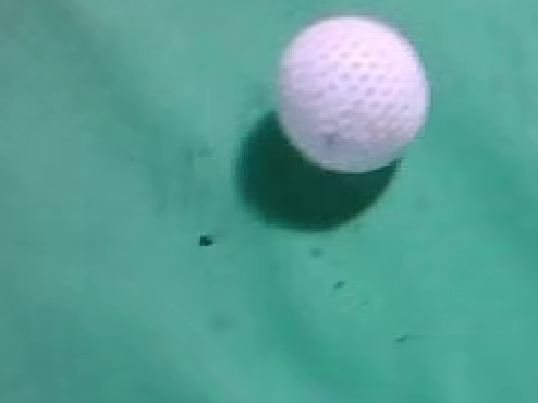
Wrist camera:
Find the true width of the ball. Answer in cm. Tell me briefly. Answer: Approximately 3.8 cm.
The ball is how far from the camera, in cm? Tell me briefly. Answer: The depth is 26.7 cm.
